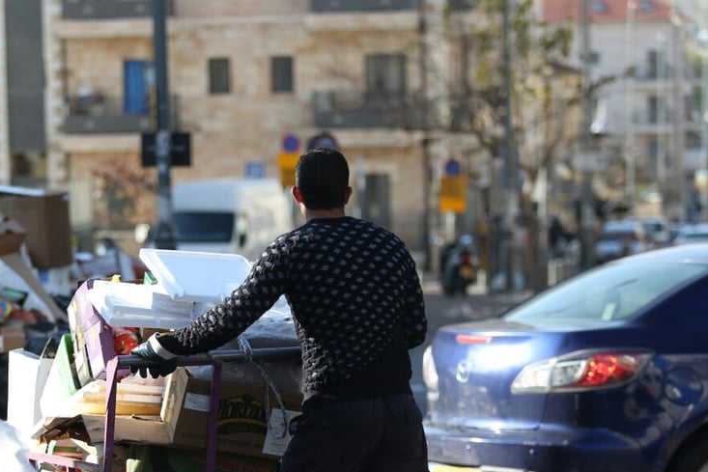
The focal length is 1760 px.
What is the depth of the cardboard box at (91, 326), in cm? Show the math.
Endpoints: (82, 283), (99, 379)
True size ≈ 34.2 cm
Apparent size = √((99 − 82)² + (379 − 283)²) = 97 px
Distance = focal length × true size / apparent size = 1760 × 34.2 / 97 = 620.5 cm
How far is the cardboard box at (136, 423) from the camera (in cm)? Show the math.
Endpoints: (84, 425), (171, 425)
True size ≈ 29.6 cm
Apparent size = 171 − 84 = 87 px
Distance = focal length × true size / apparent size = 1760 × 29.6 / 87 = 598.8 cm
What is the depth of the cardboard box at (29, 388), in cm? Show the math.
Endpoints: (31, 352), (16, 430)
True size ≈ 30.7 cm
Apparent size = √((31 − 16)² + (430 − 352)²) = 79 px
Distance = focal length × true size / apparent size = 1760 × 30.7 / 79 = 683.9 cm
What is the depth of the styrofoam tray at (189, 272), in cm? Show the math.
Endpoints: (139, 258), (252, 266)
True size ≈ 40.0 cm
Apparent size = √((252 − 139)² + (266 − 258)²) = 113 px
Distance = focal length × true size / apparent size = 1760 × 40.0 / 113 = 623.0 cm
